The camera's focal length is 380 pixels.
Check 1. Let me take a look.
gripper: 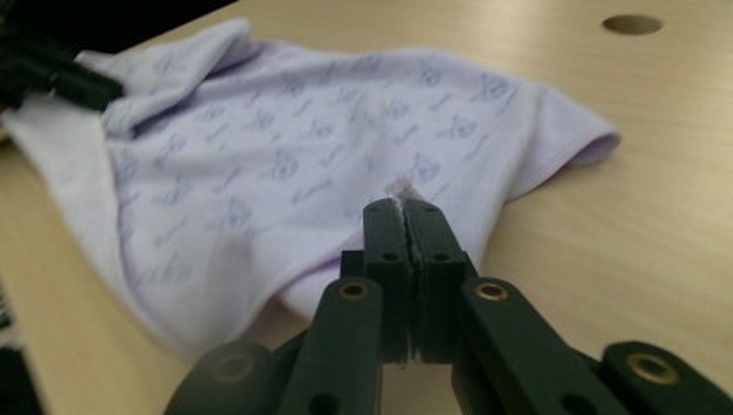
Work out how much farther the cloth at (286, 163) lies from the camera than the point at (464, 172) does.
2.2 inches

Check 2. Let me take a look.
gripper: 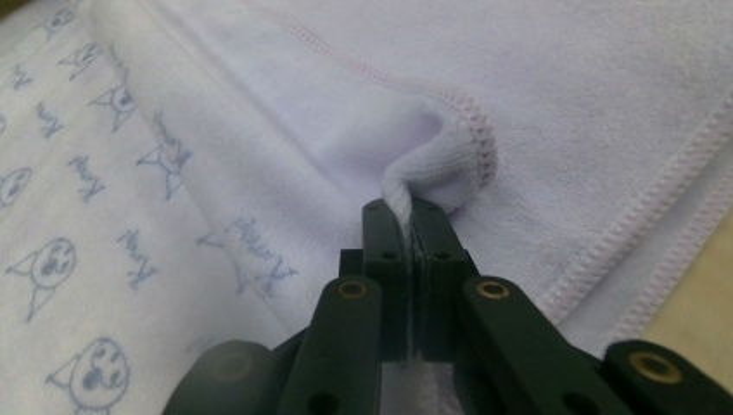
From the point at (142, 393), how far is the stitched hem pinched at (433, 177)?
4.3 inches

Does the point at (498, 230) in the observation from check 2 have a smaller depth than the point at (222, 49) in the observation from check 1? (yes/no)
yes

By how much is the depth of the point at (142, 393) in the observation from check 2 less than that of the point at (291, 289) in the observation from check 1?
2.0 inches

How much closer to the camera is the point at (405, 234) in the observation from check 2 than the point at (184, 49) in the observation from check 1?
10.4 inches

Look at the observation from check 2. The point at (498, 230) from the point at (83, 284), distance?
6.2 inches

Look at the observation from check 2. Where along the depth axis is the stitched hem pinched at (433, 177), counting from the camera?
4.1 inches

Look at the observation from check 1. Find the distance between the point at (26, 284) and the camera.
9.7 inches

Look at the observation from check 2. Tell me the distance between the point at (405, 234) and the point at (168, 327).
3.5 inches

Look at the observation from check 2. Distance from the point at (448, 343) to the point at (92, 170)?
7.4 inches

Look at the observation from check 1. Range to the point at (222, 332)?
7.4 inches

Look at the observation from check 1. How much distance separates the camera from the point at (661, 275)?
7.0 inches

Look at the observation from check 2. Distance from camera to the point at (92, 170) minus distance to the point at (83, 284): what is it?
1.3 inches

